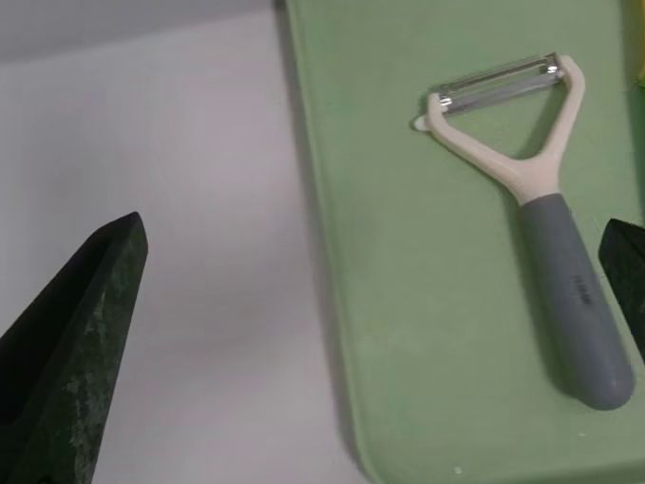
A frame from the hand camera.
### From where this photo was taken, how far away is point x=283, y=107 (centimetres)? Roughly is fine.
Around 27 cm.

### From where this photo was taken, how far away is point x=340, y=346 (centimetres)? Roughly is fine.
Around 26 cm.

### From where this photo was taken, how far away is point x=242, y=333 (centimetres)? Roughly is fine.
Around 26 cm.

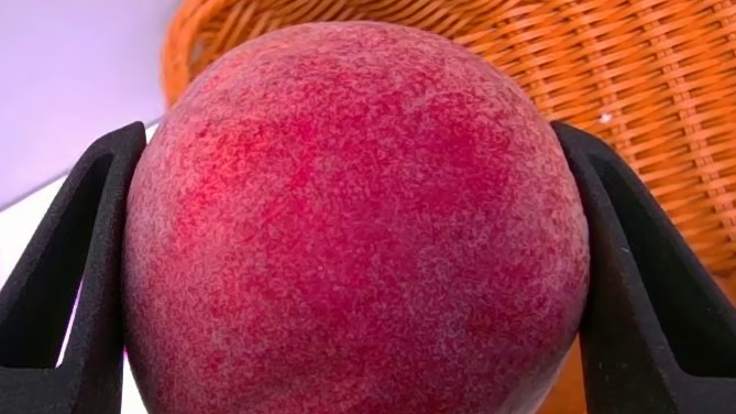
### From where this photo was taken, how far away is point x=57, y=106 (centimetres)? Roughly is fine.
Around 32 cm.

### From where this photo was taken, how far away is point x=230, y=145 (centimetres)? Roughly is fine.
Around 8 cm.

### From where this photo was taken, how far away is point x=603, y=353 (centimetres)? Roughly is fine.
Around 10 cm.

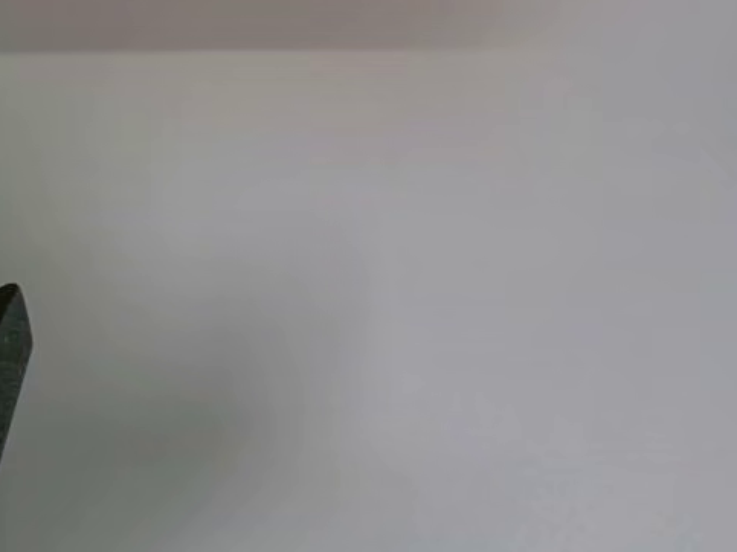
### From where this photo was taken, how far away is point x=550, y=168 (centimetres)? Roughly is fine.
Around 37 cm.

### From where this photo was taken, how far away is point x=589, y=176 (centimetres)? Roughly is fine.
Around 37 cm.

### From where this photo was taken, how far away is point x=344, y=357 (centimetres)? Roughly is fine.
Around 34 cm.

